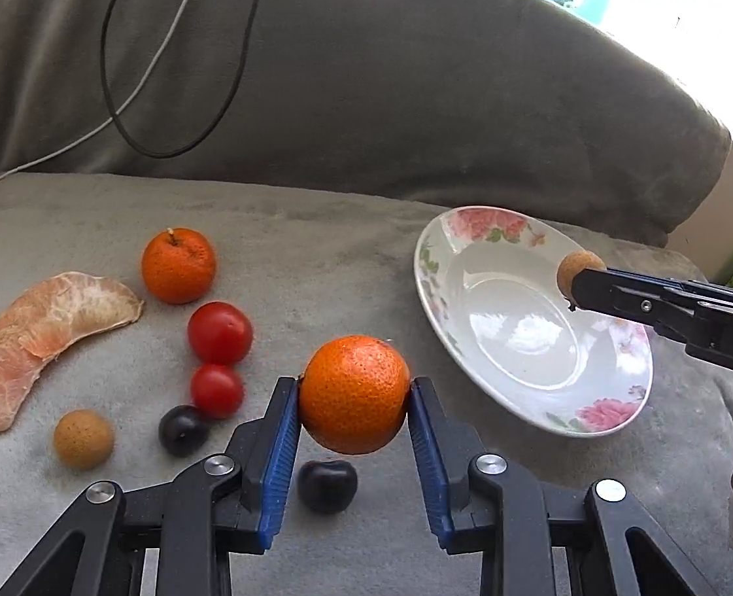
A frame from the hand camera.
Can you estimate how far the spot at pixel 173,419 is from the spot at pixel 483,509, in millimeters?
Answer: Close to 127 mm.
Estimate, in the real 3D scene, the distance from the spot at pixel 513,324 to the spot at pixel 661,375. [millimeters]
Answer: They're about 152 mm apart.
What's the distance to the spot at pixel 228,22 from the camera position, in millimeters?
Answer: Maybe 204 mm.
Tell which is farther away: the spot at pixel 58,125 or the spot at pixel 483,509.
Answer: The spot at pixel 58,125, it's more distant.
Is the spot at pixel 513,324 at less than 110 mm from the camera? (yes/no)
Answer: no
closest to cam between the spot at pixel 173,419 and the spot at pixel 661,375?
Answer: The nearer one is the spot at pixel 173,419.
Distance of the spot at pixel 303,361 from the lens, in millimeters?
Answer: Roughly 198 mm from the viewpoint.
